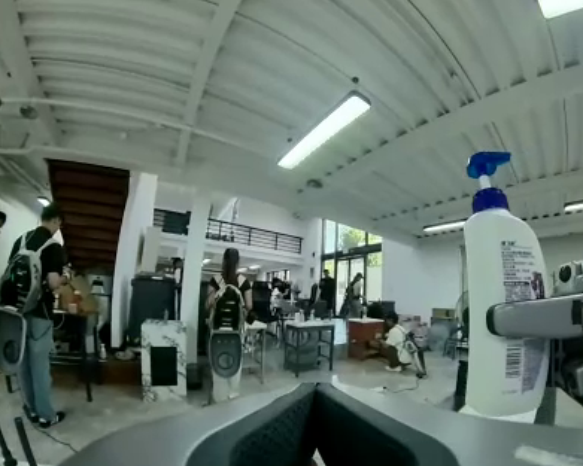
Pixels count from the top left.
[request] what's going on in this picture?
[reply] a white bottle with a blue pump top is up close beside a grey gripper-like arm, with several people wearing backpack-like gear around a big white room with tables behind it.
[request] Check the photo: how much farther is pixel x=218, y=352 than pixel x=284, y=72 (cm)? Just the number.
[reply] 27
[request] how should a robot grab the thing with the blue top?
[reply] grip it around the body and keep it upright, without pressing down on the pump.
[request] Can you tell how far the bottle near x=492, y=253 is from the camera (cm)? Just the number.
[reply] 14
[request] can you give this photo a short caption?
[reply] pump bottle in a busy workshop
